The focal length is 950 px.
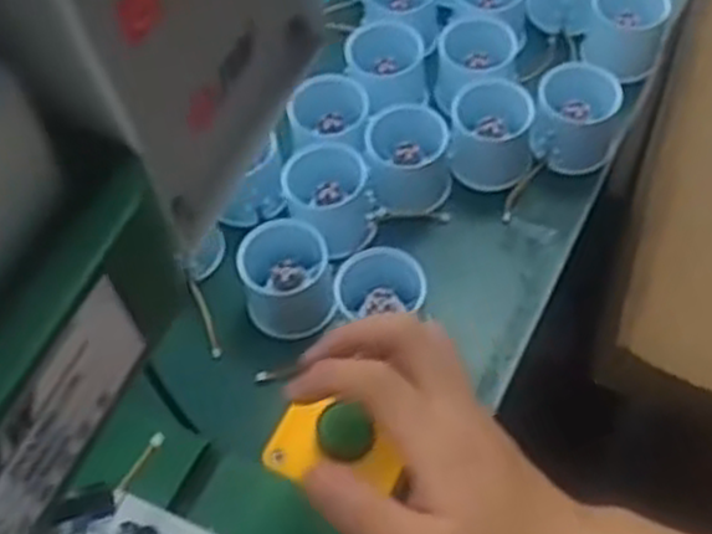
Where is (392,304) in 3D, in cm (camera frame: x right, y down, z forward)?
(2.1, 2.2, 55.0)

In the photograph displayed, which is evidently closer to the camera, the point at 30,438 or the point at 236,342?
the point at 30,438

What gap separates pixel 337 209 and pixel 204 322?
0.348 feet

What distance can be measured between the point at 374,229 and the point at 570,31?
226 millimetres

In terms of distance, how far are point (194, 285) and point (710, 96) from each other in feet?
1.049

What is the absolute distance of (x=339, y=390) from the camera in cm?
39.1

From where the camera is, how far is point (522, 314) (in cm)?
56.9

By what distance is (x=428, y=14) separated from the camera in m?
0.698

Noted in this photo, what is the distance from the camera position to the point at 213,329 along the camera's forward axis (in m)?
0.579

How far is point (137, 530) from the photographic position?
44.0cm

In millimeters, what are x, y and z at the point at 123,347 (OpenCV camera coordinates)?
(-52, 18, 214)

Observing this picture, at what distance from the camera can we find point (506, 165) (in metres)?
0.632

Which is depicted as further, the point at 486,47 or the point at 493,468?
the point at 486,47

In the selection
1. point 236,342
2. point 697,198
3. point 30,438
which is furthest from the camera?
point 236,342

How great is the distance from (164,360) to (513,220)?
238 millimetres

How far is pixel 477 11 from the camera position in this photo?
63.9cm

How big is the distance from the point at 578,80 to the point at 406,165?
129 mm

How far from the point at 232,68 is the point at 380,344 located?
0.616 feet

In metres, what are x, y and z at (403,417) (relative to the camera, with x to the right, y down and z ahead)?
(0.019, 0.062, 0.386)

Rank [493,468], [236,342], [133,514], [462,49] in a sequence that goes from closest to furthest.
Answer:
[493,468]
[133,514]
[236,342]
[462,49]

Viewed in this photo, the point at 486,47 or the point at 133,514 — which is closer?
the point at 133,514

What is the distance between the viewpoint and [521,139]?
2.064 ft

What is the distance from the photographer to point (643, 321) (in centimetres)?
54.0
